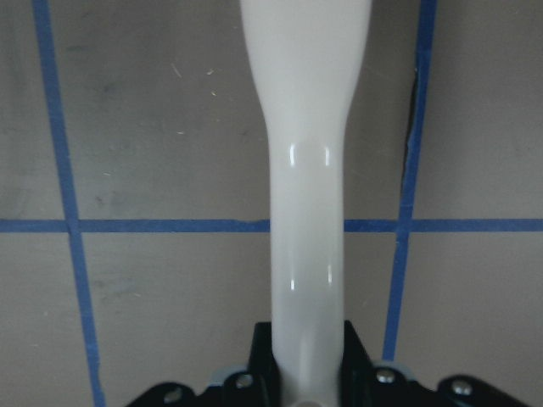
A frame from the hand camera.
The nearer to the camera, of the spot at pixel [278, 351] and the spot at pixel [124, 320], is the spot at pixel [278, 351].
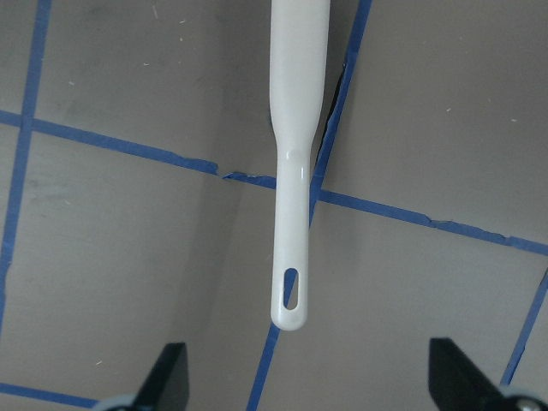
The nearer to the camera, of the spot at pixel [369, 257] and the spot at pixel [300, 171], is the spot at pixel [300, 171].
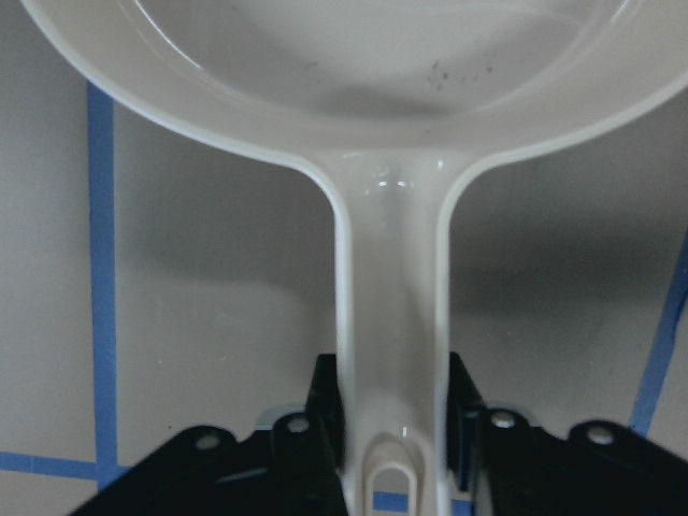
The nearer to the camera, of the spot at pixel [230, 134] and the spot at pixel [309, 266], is the spot at pixel [230, 134].
